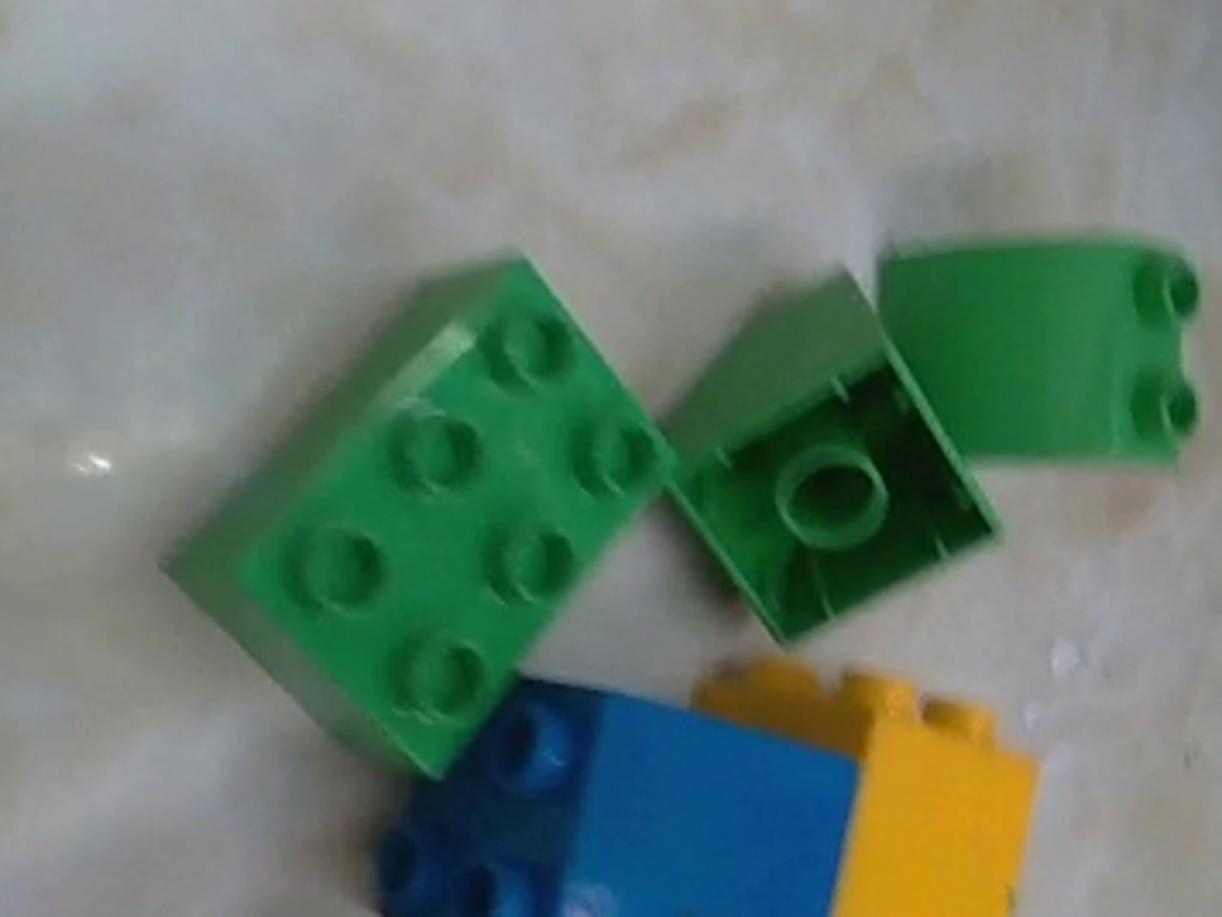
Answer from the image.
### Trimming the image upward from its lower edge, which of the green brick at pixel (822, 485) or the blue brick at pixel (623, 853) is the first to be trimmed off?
the blue brick

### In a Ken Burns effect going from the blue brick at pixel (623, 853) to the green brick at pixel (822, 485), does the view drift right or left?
right

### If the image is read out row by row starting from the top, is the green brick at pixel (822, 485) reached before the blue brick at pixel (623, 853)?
yes

